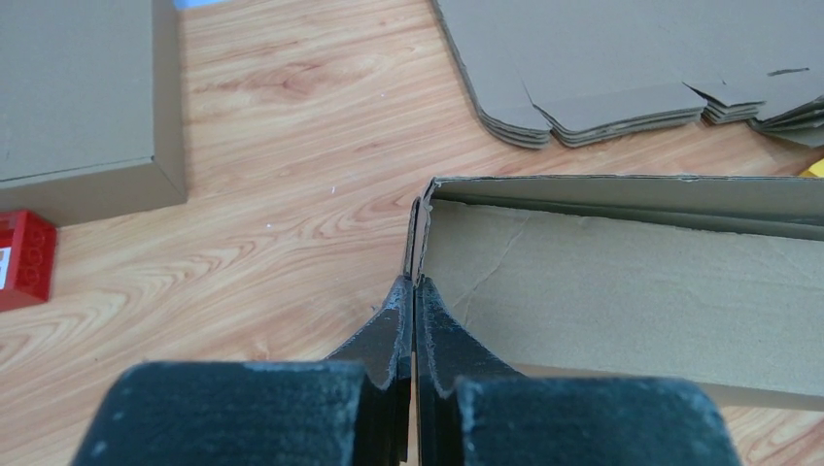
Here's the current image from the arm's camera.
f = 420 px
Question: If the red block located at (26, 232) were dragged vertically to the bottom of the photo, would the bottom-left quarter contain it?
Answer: yes

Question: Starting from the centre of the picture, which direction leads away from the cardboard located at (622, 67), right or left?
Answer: left

